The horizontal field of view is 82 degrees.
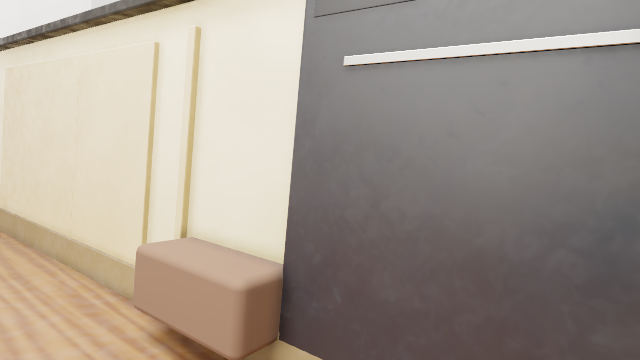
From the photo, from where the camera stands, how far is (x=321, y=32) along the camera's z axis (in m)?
0.71

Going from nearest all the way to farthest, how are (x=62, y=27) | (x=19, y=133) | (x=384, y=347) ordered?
1. (x=384, y=347)
2. (x=62, y=27)
3. (x=19, y=133)

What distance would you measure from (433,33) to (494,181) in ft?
0.83

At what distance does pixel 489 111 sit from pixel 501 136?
0.04 m

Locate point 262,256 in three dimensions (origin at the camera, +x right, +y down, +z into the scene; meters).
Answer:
(-0.131, 0.174, 0.838)

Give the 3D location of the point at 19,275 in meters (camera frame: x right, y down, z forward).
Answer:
(-0.980, 0.312, 1.203)

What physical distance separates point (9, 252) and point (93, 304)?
0.68m

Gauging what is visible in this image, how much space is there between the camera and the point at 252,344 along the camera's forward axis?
2.319 feet

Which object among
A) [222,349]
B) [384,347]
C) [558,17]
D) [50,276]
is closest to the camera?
[558,17]

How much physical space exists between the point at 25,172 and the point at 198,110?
1140 mm

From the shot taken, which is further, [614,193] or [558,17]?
[558,17]

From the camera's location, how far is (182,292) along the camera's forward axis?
0.76 metres

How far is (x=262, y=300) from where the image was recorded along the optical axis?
0.72 meters

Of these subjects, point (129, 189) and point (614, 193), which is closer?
point (614, 193)

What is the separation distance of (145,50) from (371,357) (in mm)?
1008

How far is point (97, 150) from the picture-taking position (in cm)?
123.2

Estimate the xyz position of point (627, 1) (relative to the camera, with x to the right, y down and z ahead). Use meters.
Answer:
(0.382, -0.222, 0.458)

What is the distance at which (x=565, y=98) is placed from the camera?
0.49 m

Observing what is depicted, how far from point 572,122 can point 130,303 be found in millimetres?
1143

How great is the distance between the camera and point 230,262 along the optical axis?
2.566 feet

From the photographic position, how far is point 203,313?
0.72 meters

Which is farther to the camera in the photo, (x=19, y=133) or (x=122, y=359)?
(x=19, y=133)

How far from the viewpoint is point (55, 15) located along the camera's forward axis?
2199 millimetres
